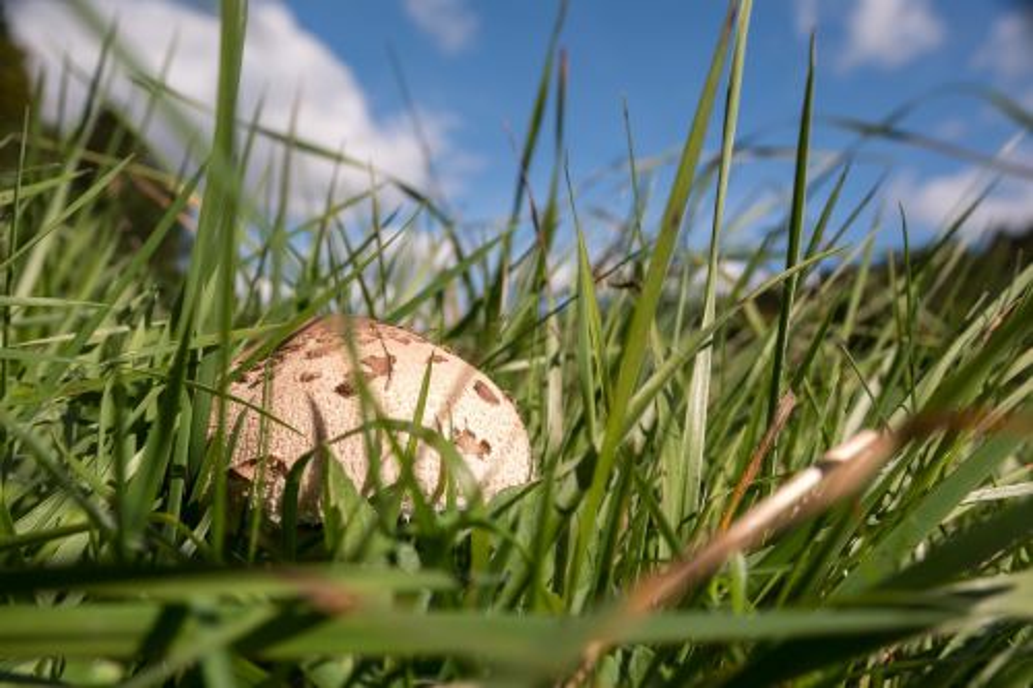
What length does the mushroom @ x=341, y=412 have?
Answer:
About 10.3 centimetres
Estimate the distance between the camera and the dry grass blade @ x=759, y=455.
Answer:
About 33.8 centimetres
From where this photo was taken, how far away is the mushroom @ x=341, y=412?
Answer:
About 42.2 centimetres
